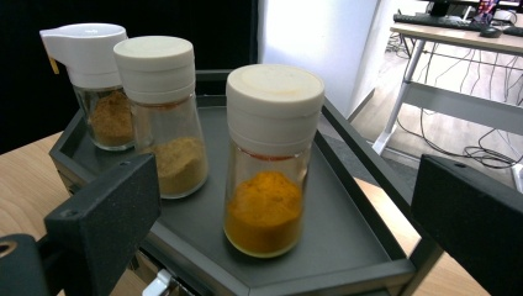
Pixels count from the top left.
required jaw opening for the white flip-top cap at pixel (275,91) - 4.7 centimetres.
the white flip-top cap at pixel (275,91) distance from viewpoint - 13.2 centimetres.
